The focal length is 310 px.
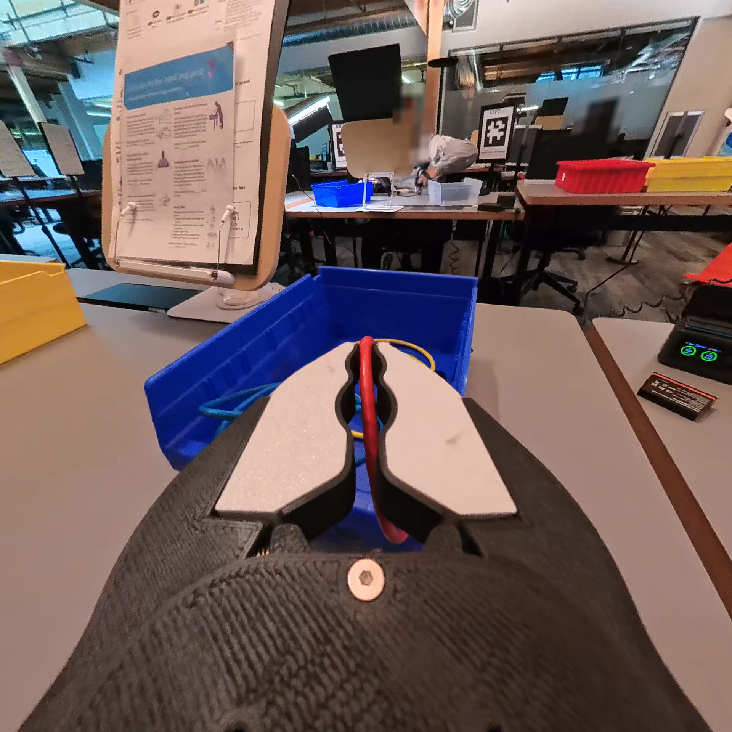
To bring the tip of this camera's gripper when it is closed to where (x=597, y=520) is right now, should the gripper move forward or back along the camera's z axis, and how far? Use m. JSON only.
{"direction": "forward", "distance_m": 0.082}

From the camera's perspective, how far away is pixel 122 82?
454mm

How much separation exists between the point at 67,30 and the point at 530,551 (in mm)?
8276

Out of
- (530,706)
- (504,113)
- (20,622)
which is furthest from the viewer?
(504,113)

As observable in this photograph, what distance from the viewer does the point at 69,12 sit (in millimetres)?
4531

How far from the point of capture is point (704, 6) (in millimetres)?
4330

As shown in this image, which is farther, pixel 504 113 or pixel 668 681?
pixel 504 113

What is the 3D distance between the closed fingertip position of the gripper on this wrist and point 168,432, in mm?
168

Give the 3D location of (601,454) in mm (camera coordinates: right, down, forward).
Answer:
(211, 79, 275)

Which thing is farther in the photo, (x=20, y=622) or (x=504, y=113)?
(x=504, y=113)

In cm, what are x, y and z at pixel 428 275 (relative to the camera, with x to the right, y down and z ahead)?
(7.5, -11.0, 37.0)

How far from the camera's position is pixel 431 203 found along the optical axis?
1.680 meters

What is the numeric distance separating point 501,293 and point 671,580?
6.606 feet

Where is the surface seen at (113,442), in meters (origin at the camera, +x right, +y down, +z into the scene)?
(-0.254, 0.077, 0.309)

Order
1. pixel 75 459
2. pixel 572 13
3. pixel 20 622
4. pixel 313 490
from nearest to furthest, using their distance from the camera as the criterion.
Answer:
pixel 313 490 → pixel 20 622 → pixel 75 459 → pixel 572 13

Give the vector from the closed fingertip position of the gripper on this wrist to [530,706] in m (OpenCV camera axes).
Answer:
(0.020, 0.051, -0.106)

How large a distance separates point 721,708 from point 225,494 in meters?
0.261

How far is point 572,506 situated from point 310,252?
2279 millimetres

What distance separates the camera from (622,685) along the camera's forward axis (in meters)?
0.040

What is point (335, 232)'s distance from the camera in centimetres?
174.5

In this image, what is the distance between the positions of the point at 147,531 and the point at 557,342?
1.614 ft

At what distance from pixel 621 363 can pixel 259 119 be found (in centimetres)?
55.5

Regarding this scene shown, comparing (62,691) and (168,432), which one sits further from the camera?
(168,432)

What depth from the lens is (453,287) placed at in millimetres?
365

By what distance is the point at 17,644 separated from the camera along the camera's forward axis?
0.180m

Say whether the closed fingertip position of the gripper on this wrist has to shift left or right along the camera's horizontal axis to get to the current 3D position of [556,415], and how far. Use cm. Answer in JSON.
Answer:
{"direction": "right", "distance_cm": 19.7}

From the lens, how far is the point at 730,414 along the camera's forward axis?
31.5cm
